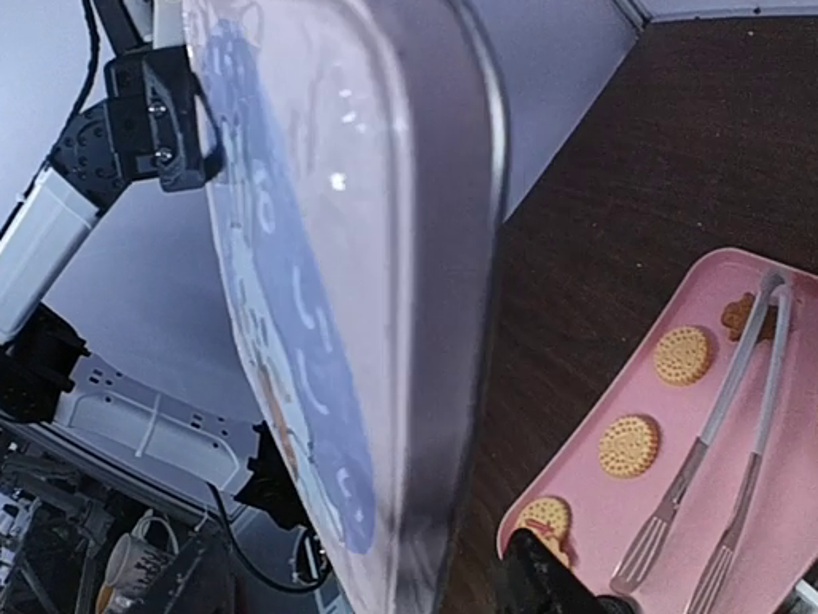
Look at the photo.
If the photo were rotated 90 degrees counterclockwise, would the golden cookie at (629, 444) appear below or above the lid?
above
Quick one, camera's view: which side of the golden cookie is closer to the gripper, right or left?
left
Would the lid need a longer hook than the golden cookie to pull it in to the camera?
no
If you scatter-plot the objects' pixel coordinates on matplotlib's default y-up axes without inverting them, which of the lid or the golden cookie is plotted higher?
the golden cookie
